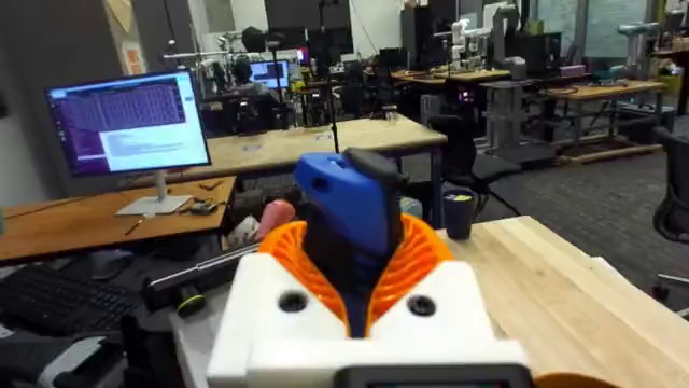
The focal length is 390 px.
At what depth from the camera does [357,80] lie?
5579 mm

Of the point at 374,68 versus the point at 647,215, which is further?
the point at 374,68

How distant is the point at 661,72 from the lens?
4.725 meters

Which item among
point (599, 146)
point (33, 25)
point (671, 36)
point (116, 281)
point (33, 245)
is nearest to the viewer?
point (116, 281)

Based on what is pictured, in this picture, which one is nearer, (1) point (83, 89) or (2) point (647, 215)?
(1) point (83, 89)

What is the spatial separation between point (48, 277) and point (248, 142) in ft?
6.431

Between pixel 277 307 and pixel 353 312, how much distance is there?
0.044 metres

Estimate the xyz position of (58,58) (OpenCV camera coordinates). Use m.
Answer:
(-1.924, -0.859, 2.602)

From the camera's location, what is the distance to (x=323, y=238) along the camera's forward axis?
148 mm

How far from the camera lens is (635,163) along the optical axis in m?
3.727

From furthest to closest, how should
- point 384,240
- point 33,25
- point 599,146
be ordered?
point 599,146
point 33,25
point 384,240

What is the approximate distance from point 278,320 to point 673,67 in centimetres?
619.0

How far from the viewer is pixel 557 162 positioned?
386.0 cm

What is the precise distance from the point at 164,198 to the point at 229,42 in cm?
420.9

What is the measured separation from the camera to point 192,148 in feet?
5.029

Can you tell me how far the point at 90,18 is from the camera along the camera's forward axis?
8.829ft

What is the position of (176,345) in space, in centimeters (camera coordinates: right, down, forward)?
(-12.1, 11.0, 27.5)

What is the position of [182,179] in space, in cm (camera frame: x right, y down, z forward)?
(-88.5, -4.7, 209.0)

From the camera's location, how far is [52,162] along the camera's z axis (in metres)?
2.679

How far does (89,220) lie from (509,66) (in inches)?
156.97

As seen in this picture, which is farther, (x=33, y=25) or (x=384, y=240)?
(x=33, y=25)

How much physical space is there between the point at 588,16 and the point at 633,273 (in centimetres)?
436.8

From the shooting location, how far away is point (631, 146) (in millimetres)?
3990
